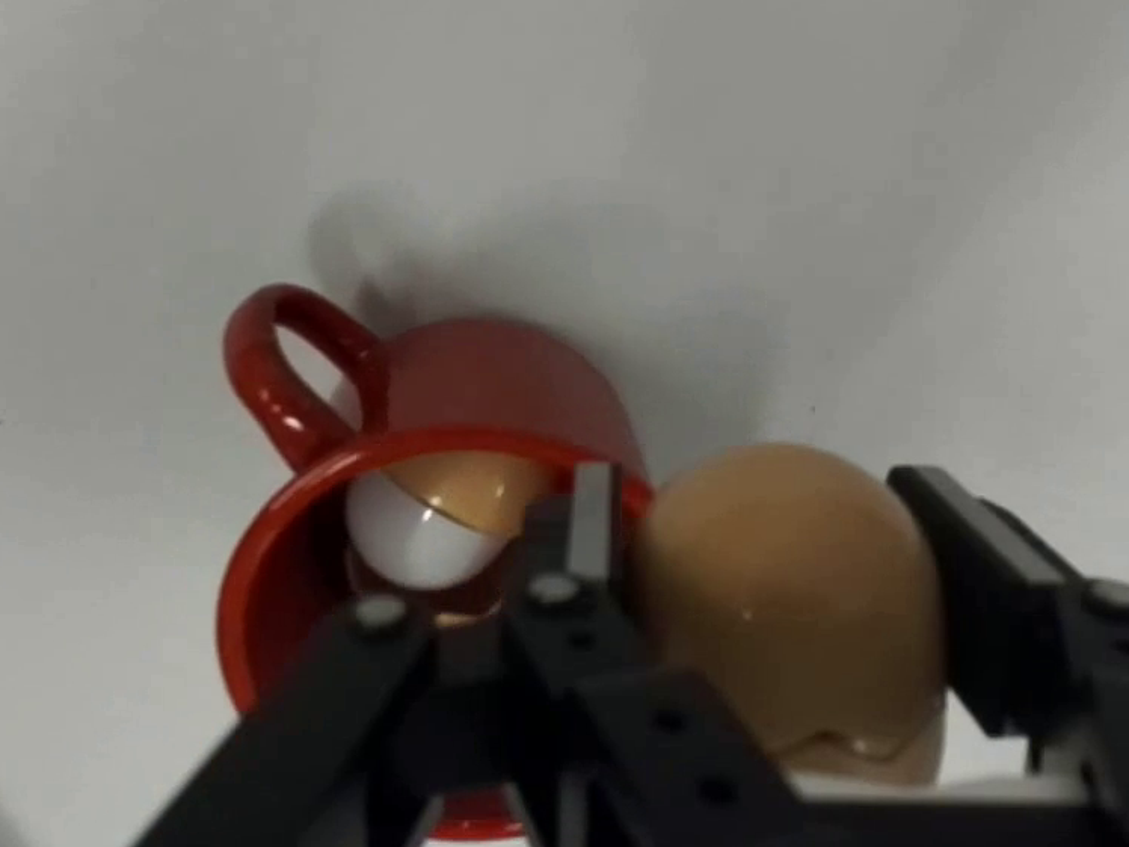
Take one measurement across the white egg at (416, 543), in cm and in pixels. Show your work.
True span: about 3.2 cm
Edge pixels: (346, 506), (474, 574)
Span in pixels = sqrt((474 - 346)^2 + (574 - 506)^2) = 145 px
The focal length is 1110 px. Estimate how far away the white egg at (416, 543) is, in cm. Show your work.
Distance from the camera = focal length * true span / span in pixels = 1110 * 3.2 / 145 = 24.5 cm
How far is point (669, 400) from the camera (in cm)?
28.0
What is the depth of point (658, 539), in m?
0.151
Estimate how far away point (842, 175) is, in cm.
26.1
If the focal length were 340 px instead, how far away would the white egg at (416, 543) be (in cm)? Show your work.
Distance from the camera = focal length * true span / span in pixels = 340 * 3.2 / 145 = 7.5 cm
